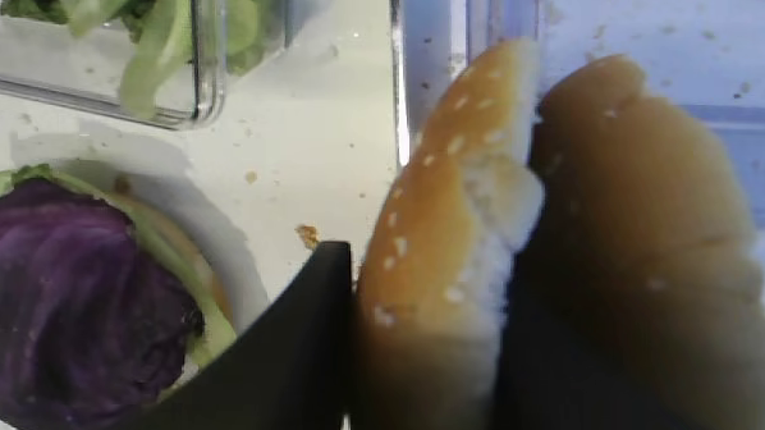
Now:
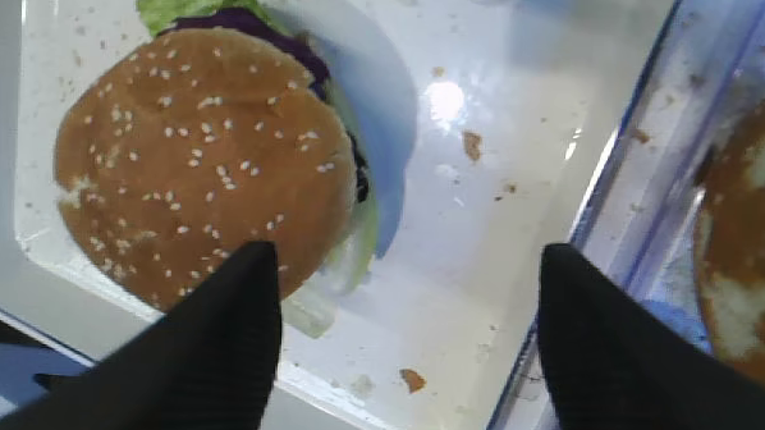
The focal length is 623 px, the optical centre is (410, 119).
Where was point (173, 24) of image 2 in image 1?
out of view
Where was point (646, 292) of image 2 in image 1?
hidden
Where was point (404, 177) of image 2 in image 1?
[263, 284]
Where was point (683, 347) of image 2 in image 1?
on the gripper
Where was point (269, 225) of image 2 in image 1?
hidden
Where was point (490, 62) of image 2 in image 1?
[292, 154]
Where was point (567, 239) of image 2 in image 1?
hidden
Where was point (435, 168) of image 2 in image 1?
[286, 268]
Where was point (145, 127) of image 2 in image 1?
out of view
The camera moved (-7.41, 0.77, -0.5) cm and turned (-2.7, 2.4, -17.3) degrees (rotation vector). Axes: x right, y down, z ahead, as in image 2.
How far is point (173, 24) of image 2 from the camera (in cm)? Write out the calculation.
Match in image 1: out of view, so can't triangulate
Depth by eye ≈ 20.6 cm
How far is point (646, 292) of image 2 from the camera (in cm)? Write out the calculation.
Match in image 1: hidden, so can't triangulate
Depth by eye ≈ 21.6 cm
